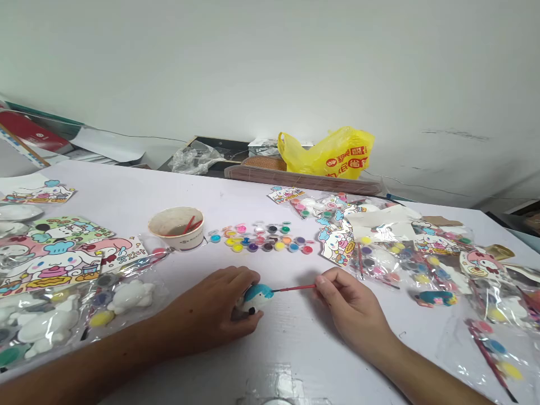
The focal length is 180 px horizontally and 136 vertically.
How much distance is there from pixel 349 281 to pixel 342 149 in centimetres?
51.4

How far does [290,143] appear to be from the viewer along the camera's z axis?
58.4cm

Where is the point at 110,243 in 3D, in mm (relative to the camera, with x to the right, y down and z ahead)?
(-236, 80, 261)

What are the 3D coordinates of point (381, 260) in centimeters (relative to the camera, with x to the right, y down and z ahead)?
(19.5, 13.4, 31.2)

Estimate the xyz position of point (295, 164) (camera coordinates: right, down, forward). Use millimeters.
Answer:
(84, -169, 582)

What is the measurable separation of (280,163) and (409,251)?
1.758ft

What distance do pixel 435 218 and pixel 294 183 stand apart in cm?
36.2

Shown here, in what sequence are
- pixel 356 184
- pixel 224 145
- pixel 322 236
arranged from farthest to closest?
pixel 224 145 → pixel 356 184 → pixel 322 236

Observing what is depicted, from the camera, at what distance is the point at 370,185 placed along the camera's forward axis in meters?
0.454

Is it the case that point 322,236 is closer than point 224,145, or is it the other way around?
point 322,236

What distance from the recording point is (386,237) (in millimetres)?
328

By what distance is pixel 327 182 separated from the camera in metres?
0.460

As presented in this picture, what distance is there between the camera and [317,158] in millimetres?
562

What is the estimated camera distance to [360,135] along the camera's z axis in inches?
21.55

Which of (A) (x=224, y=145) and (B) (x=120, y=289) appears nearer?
(B) (x=120, y=289)

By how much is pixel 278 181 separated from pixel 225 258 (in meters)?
0.288

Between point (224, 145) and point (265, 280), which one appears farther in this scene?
point (224, 145)

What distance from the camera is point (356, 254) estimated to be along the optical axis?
0.332 metres

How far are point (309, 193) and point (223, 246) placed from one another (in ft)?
0.934

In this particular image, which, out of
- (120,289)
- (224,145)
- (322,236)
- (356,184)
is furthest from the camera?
(224,145)

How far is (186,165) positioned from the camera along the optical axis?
63.2 centimetres

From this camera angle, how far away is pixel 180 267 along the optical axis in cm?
27.3

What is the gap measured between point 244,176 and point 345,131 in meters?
0.381
